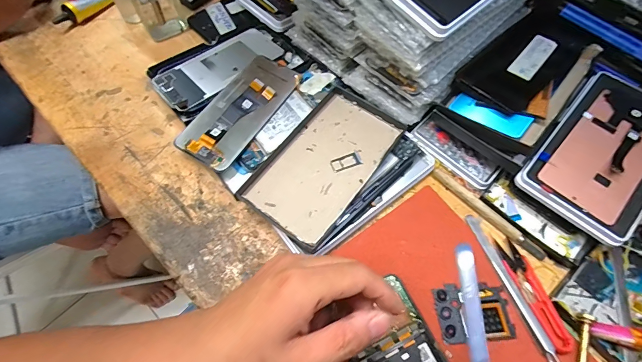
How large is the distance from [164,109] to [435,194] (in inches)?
12.87

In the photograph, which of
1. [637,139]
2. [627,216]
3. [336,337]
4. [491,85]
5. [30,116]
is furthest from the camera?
[30,116]

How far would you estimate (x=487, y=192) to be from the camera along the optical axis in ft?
1.240

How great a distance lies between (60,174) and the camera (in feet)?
1.635

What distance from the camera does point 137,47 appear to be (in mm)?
460

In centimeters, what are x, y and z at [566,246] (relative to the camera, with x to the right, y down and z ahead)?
(24.1, 6.4, 35.3)

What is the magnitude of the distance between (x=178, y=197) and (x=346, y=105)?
0.690 ft

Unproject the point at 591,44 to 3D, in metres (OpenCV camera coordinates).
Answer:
(0.297, -0.151, 0.389)

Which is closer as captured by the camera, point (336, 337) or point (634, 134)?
point (336, 337)

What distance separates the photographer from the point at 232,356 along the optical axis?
207 millimetres

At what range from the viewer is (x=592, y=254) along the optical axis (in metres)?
0.346

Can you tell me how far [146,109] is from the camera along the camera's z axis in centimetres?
41.5

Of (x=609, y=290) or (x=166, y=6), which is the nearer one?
(x=609, y=290)

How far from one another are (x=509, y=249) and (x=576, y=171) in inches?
3.81

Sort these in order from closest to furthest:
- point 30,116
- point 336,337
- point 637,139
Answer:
point 336,337 → point 637,139 → point 30,116

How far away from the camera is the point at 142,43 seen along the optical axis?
46.2 cm

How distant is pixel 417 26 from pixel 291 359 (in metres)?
0.278

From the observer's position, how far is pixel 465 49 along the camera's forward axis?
0.356m

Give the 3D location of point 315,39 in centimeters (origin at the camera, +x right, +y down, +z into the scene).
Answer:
(-0.7, -17.0, 41.8)

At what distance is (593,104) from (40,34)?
68.1 cm

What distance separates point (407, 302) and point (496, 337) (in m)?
0.081

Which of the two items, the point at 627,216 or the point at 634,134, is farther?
the point at 634,134

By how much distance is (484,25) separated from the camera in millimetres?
354
